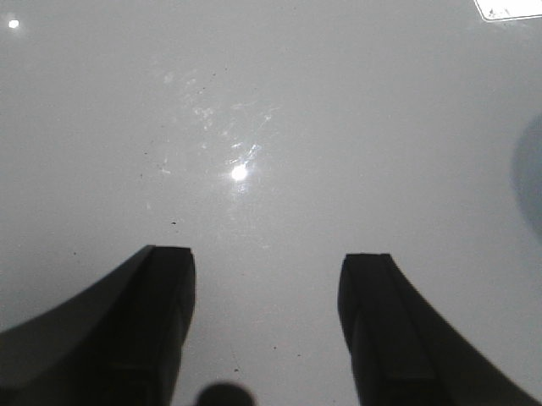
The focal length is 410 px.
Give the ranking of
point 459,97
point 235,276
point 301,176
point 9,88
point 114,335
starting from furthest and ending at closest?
point 9,88 → point 459,97 → point 301,176 → point 235,276 → point 114,335

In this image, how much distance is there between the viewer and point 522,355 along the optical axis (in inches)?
10.22

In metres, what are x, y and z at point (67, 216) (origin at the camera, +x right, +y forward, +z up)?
(-0.158, 0.323, -0.025)

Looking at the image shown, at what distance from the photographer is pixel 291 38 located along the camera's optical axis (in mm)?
401

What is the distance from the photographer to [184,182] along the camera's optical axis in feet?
1.087

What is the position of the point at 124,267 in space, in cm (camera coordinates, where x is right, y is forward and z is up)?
(-3.5, 9.9, -2.0)

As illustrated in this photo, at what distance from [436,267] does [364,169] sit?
0.293ft

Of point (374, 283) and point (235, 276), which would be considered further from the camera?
point (235, 276)

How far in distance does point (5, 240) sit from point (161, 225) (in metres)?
0.117

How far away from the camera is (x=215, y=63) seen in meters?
0.391

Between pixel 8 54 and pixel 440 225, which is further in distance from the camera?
pixel 8 54

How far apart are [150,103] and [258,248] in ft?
0.555

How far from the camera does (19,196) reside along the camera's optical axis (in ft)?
1.093

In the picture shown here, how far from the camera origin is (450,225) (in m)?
0.302

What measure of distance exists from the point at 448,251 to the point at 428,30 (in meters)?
0.219

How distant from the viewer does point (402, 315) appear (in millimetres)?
88

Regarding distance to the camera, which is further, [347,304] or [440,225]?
[440,225]

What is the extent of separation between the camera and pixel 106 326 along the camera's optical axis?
0.078 meters

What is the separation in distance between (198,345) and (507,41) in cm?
37.2

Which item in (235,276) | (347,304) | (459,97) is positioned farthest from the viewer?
(459,97)

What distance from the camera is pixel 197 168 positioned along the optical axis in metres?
0.337

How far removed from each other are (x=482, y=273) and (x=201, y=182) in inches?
8.40

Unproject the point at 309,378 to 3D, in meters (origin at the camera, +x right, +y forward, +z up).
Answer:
(0.024, 0.260, -0.121)
